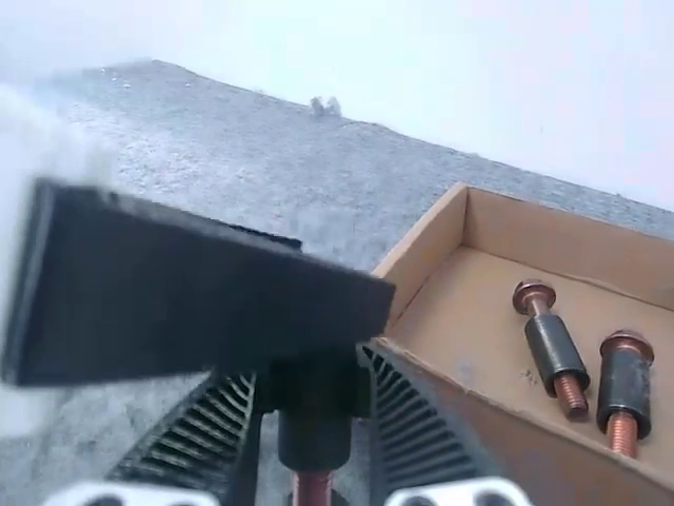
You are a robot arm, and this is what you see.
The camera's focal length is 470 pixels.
camera-to-pixel (161, 177) minus camera-to-cardboard box at (421, 264), in centimetres?
Looks like 10cm.
Find which of pixel (575, 446) and the black sleeve at (315, 415) lies farther from the camera.
Pixel (575, 446) sits farther back.
Work out how far pixel (173, 236) is from the camera's viewpoint. Answer in centimetres.
About 7cm from the camera.
Along the viewing direction, how far away is pixel (628, 370), in centimetres?
It's roughly 19cm from the lens.
Answer this for the image: pixel (574, 141) closer to the camera than pixel (507, 268)?
no
How far does the camera sit from pixel (132, 155), in centimetres?
Maybe 37cm.
